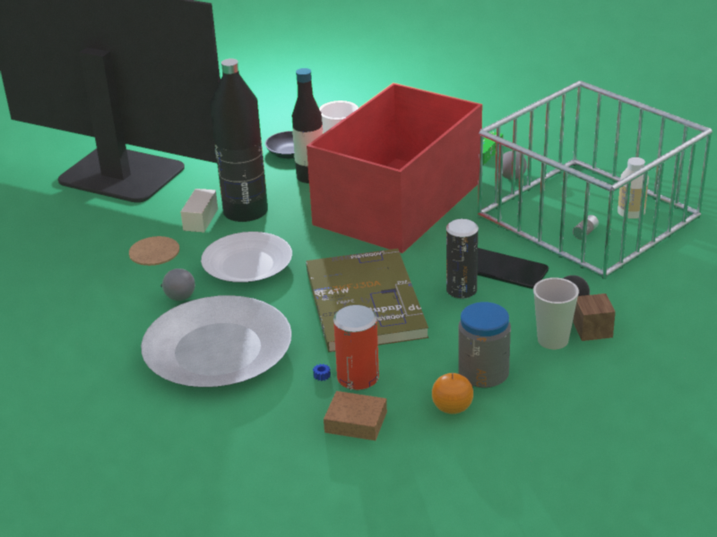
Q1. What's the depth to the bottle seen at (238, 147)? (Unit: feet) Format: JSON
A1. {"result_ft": 7.3}

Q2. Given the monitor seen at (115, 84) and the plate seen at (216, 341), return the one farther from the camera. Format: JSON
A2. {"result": "monitor"}

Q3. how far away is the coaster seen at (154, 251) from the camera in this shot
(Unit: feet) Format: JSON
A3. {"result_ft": 7.4}

